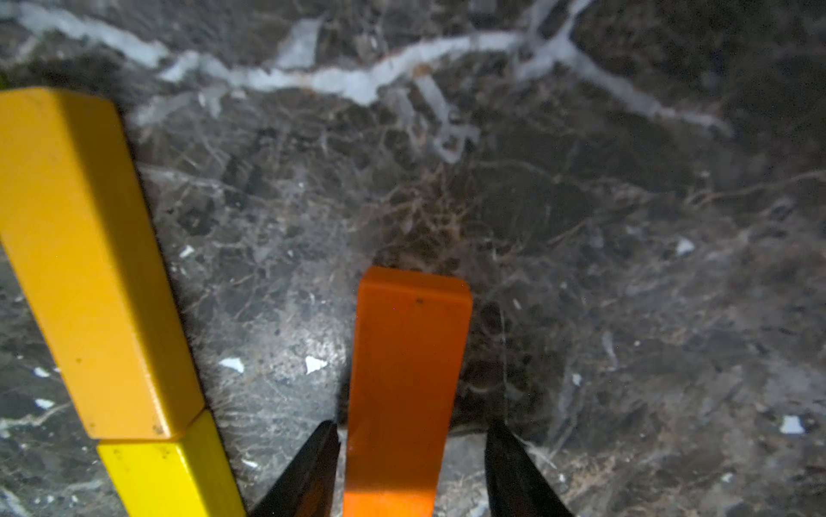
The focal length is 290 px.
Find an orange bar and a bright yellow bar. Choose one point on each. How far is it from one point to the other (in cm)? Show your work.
Orange bar: at (414, 307), depth: about 7.2 cm
Bright yellow bar: at (75, 228), depth: about 7.1 cm
Gap across the image: about 8.6 cm
Depth gap = 7.2 - 7.1 = 0.1 cm
Total distance = sqrt(gap across the image^2 + depth gap^2) = sqrt(8.6^2 + 0.1^2) = 8.6 cm
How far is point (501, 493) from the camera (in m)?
0.07
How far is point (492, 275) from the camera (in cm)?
8.3
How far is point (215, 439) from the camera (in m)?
0.10
